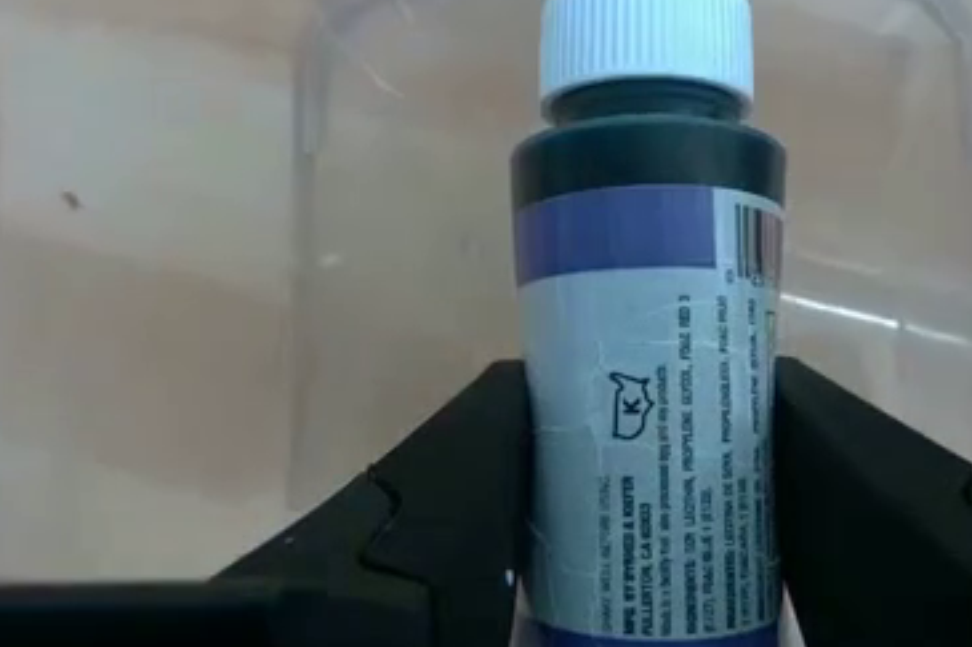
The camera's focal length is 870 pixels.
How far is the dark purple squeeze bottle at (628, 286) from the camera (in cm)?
9.7
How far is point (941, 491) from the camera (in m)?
0.071
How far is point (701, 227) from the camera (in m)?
0.091
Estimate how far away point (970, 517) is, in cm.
6.6
